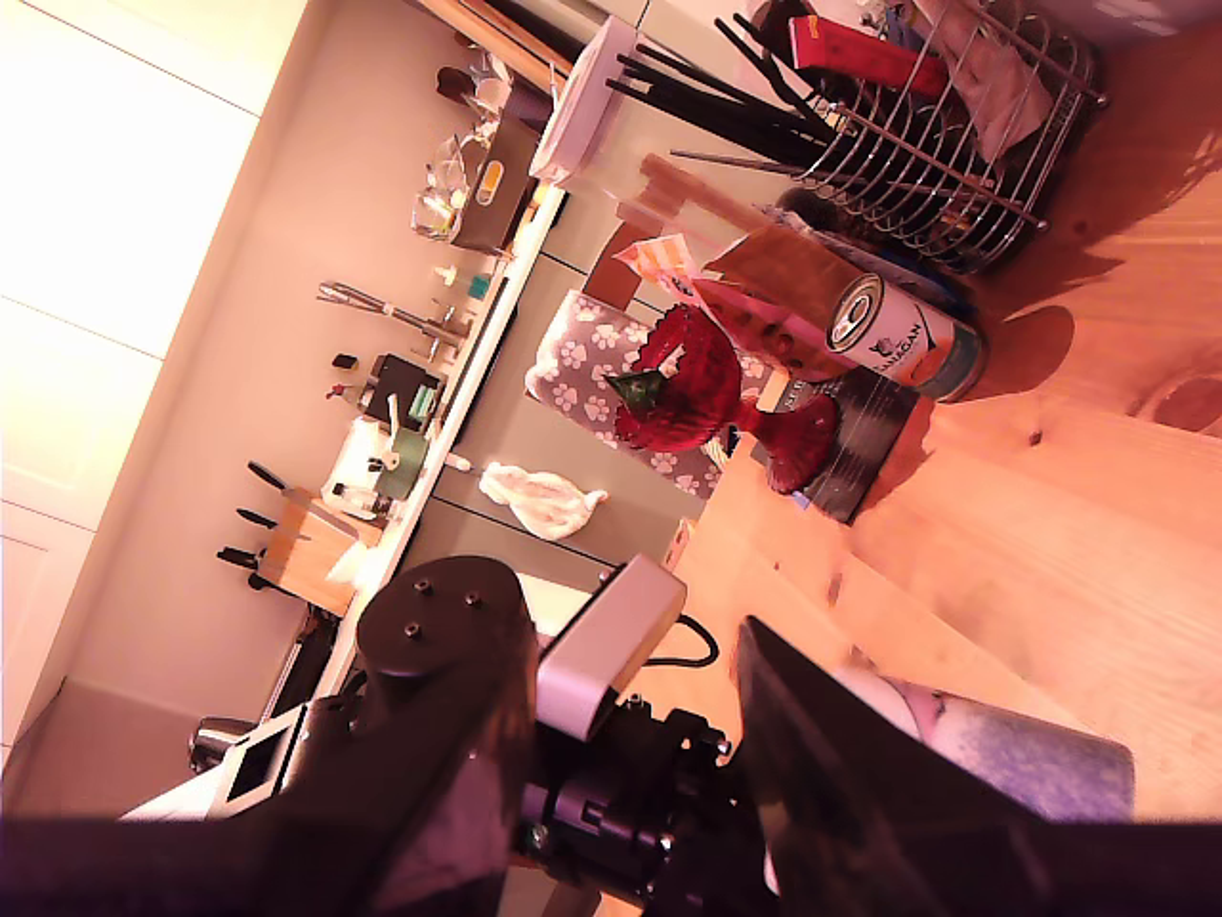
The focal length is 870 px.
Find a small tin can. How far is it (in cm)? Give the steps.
Pixel: (884, 329)
Opposite edges: (839, 306), (977, 375)
Span in pixels = √((977 − 839)² + (375 − 306)²) = 154 px
Actual span ≈ 9.7 cm
Depth = focal length × actual span ÷ span in pixels = 870 × 9.7 ÷ 154 = 54.8 cm
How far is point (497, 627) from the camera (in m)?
0.305
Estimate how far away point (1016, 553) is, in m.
0.470
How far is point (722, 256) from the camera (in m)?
0.609
